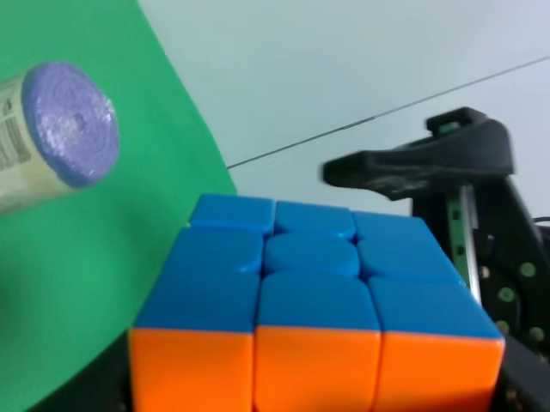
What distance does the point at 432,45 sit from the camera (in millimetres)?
654

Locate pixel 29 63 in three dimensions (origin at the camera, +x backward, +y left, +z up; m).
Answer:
(-0.421, 0.200, 0.116)

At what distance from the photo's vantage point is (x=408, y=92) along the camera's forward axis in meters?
0.682

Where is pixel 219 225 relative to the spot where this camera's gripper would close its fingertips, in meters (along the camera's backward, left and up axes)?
(0.017, 0.016, 0.027)

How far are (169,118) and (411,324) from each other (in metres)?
0.586

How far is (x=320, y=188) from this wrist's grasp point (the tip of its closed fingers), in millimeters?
634

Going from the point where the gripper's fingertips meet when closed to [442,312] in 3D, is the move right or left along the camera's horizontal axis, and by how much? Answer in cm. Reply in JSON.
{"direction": "right", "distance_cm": 2.2}

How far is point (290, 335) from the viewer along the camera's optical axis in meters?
0.074

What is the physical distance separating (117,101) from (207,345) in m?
0.497

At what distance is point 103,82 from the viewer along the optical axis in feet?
1.685

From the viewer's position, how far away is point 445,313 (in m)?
0.082

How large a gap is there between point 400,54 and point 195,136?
28.2 cm

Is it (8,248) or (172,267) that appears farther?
(8,248)

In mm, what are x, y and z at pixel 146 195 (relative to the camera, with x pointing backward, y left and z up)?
(-530, 136, 14)

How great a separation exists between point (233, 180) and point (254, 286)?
0.684m

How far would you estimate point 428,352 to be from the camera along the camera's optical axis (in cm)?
7.7

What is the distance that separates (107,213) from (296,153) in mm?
334

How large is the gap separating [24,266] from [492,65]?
0.576 metres

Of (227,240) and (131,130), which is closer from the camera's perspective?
(227,240)

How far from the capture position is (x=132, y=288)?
0.463 m

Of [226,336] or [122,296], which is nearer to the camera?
[226,336]

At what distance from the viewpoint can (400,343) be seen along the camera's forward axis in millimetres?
76

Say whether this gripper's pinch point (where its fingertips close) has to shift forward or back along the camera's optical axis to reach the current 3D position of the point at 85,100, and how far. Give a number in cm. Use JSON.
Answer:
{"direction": "forward", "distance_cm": 14.9}

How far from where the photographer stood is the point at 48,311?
14.33 inches

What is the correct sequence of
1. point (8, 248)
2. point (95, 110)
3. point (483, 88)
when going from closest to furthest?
point (95, 110), point (8, 248), point (483, 88)

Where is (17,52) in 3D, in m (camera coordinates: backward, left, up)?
(-0.407, 0.203, 0.121)

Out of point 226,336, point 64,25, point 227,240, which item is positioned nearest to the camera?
point 226,336
